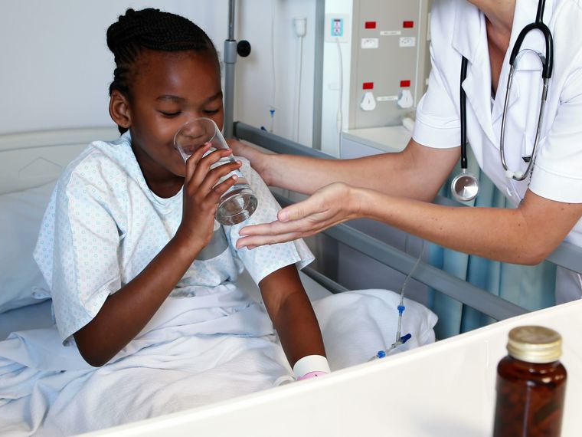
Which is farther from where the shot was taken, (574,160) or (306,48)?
(306,48)

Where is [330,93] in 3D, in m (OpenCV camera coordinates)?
(0.14, -0.43, 2.62)

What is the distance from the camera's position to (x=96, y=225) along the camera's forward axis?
1.47 metres

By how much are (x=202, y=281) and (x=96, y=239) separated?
1.05 feet

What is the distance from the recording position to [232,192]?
132 cm

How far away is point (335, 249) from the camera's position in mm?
2519

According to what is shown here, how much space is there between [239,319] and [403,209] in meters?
0.52

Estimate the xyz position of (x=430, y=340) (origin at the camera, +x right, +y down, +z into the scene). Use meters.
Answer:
(0.34, 0.30, 1.87)

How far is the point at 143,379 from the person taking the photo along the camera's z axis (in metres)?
1.43

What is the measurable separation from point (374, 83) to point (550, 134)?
1371 millimetres

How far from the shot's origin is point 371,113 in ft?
8.63

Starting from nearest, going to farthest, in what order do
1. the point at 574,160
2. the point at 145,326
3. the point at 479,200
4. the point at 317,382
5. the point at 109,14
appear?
1. the point at 317,382
2. the point at 574,160
3. the point at 145,326
4. the point at 479,200
5. the point at 109,14

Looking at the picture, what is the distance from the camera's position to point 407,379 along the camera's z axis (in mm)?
797

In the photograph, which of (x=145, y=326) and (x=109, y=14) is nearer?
(x=145, y=326)

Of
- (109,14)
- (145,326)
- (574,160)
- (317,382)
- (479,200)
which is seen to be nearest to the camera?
(317,382)

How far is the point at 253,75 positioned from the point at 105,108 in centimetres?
55

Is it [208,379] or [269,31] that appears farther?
[269,31]

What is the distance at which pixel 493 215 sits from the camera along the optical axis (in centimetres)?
132

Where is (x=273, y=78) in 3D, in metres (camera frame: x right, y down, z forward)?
(-0.07, -0.51, 2.79)

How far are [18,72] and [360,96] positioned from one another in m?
1.10

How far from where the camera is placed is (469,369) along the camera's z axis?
82 centimetres

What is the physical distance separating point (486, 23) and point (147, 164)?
75 centimetres

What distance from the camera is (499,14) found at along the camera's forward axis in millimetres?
1398
